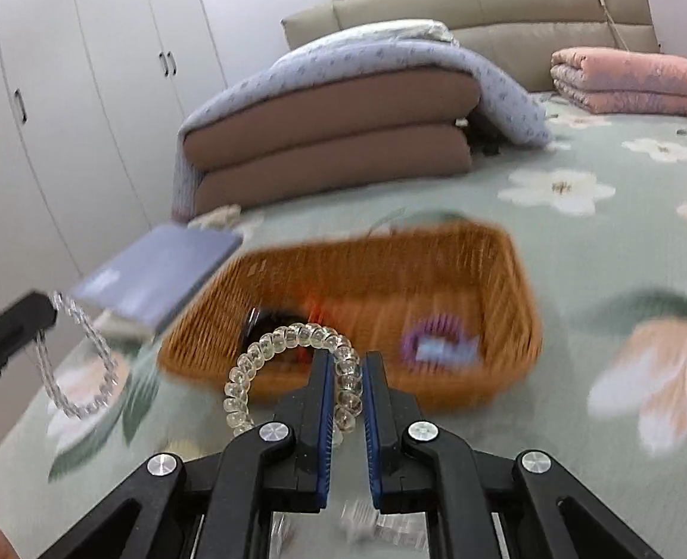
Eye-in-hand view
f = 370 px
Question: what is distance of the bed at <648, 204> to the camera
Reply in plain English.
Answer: Somewhere near 37.8 centimetres.

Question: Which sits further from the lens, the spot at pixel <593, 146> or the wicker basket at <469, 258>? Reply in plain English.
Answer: The spot at pixel <593, 146> is the farther one.

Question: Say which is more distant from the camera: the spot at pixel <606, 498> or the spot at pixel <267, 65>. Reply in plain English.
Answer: The spot at pixel <267, 65> is further.

